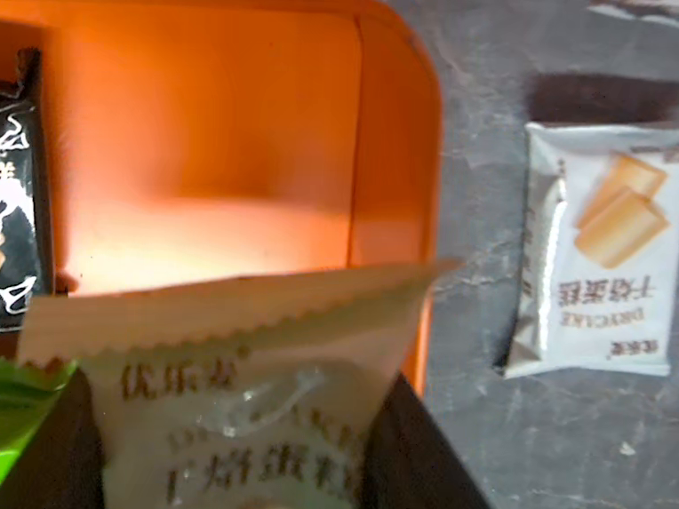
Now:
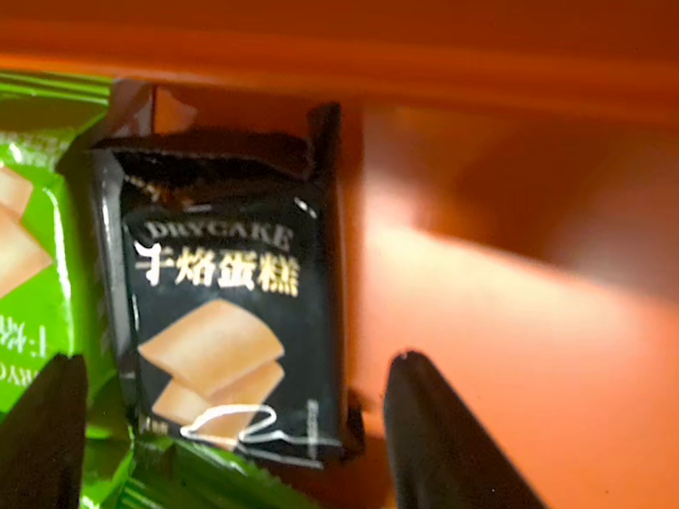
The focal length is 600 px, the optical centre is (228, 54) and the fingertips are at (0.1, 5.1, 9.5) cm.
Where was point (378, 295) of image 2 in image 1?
[76, 199]
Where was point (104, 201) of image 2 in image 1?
out of view
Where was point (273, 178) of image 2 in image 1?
out of view
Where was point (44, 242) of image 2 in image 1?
out of view
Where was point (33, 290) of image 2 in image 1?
out of view
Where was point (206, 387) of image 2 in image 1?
out of view
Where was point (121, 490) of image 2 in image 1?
out of view
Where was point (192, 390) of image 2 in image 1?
out of view
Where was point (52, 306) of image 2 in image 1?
out of view
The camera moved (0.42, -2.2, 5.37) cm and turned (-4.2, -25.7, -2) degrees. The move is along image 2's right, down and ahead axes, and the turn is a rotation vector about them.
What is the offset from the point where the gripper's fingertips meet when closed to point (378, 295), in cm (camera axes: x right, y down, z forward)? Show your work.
Match in image 1: (76, 199)
Lens distortion: small
Without the rotation = (76, 199) rotated by (4.2, 25.7, 2) degrees = (346, 150)
Disparity in y = 150 − 295 = -145 px
Pixels from centre = 150 − 54 = 96 px
Depth = (focal length × move down − pixels from centre × move ahead) ÷ disparity = (600 × (-2.2) − 96 × 5.37) ÷ (-145) = (-1320 − 515.52) ÷ (-145) = -1835.52 ÷ (-145) = 12.7 cm
Right of the camera ≈ 3.2 cm
Down from the camera ≈ 4.8 cm
Offset = (right, down, depth) − fingertips = (3.2, 4.8, 12.7) − (0.1, 5.1, 9.5) = (3.1, -0.3, 3.2) cm
Between the fingers? no
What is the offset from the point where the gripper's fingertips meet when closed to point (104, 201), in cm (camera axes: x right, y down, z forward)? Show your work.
Match in image 1: out of view, so can't triangulate
Depth by eye ≈ 11.9 cm
Right of the camera ≈ -2.5 cm
Down from the camera ≈ 2.7 cm
Offset = (right, down, depth) − fingertips = (-2.5, 2.7, 11.9) − (0.1, 5.1, 9.5) = (-2.6, -2.4, 2.4) cm
Between the fingers? no
